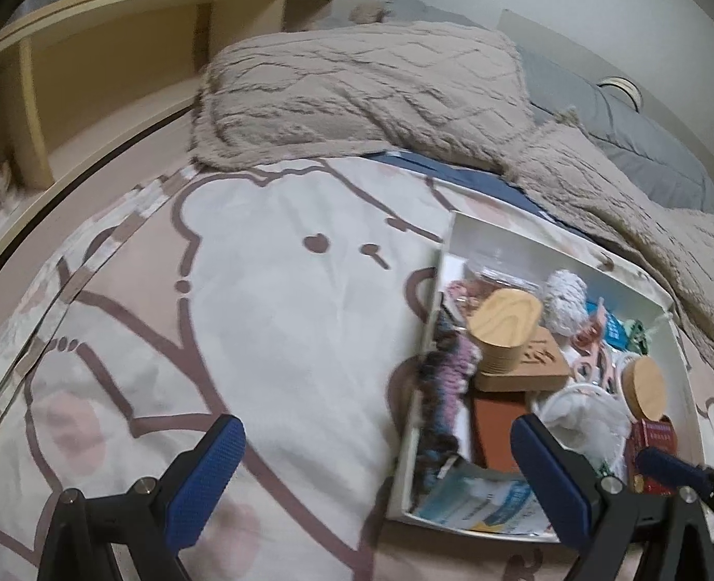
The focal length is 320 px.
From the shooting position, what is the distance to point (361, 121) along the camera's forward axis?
1.350 ft

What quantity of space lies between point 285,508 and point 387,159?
43.3cm

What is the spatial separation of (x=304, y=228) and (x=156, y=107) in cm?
50.6

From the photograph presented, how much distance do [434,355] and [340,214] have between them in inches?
8.06

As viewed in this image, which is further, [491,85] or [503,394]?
[491,85]

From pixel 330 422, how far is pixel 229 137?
349 millimetres

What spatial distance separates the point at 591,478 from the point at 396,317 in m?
0.202

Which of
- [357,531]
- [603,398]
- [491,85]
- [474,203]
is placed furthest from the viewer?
[491,85]

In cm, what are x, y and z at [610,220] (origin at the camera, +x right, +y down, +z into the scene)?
(39.2, -12.4, 37.8)

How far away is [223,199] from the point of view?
0.990ft

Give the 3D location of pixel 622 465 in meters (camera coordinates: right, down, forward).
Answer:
(0.199, 0.125, 0.148)

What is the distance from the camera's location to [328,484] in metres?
0.157

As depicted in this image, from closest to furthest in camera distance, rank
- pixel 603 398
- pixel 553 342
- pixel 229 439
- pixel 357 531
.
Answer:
pixel 229 439
pixel 357 531
pixel 603 398
pixel 553 342

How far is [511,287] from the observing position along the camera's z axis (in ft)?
0.820

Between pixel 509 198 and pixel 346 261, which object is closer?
pixel 346 261

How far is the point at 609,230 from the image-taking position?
380 mm

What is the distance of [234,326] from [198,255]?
8.2cm

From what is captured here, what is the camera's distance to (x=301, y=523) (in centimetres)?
13.9

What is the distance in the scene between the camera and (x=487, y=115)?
0.494 meters

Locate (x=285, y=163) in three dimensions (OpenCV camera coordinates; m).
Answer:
(-0.090, -0.160, 0.371)

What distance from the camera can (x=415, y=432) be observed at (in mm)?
148

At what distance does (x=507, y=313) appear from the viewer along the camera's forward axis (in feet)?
0.697
